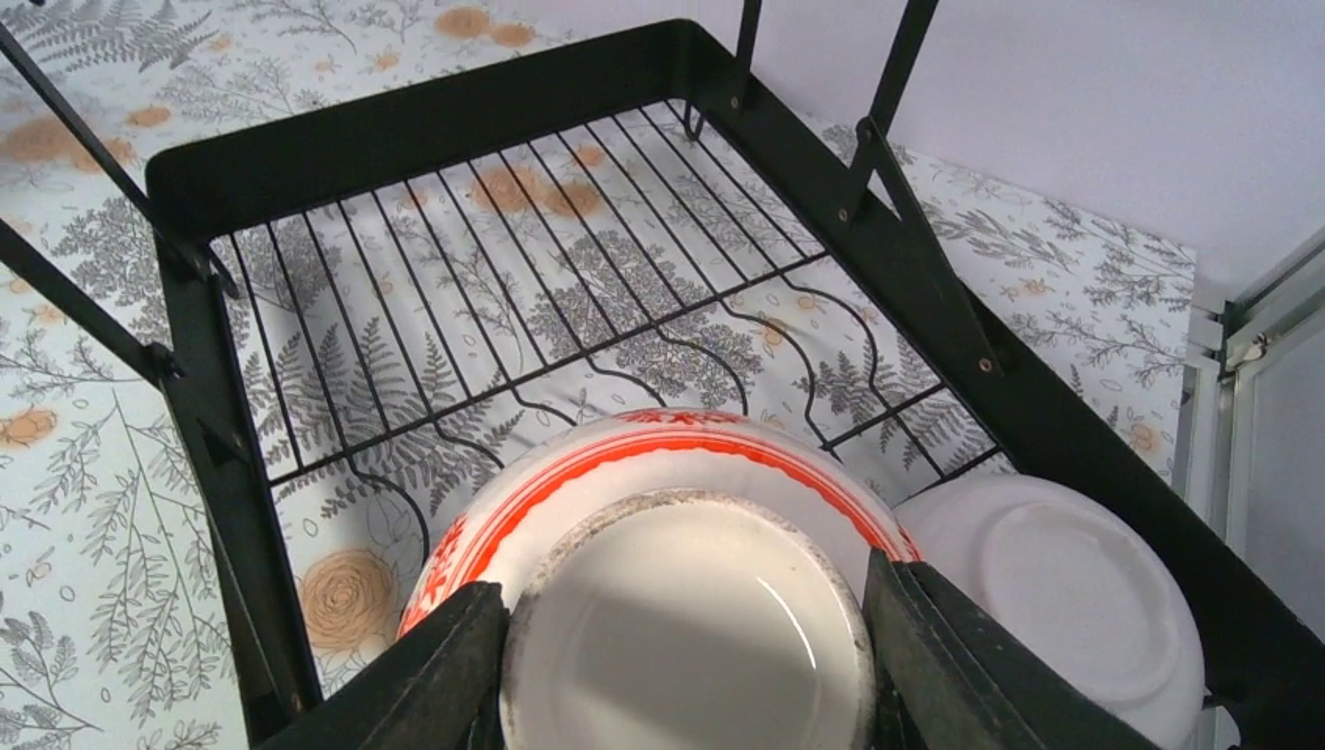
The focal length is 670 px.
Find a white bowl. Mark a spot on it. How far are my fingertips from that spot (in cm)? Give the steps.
Where the fingertips would meet: at (679, 619), depth ≈ 9.5 cm
White bowl: at (688, 641), depth ≈ 9.1 cm
Forward = object depth - fingertip depth = 9.1 - 9.5 = -0.4 cm
Right of the fingertips ≈ 0.1 cm
Down from the fingertips ≈ 0.2 cm
Distance = √(forward² + right² + down²) = √((-0.4)² + 0.1² + 0.2²) = 0.5 cm
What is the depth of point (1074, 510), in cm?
21.3
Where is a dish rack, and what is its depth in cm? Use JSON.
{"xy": [646, 94], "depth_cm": 39.6}
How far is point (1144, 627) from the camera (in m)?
0.20
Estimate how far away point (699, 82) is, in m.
0.39
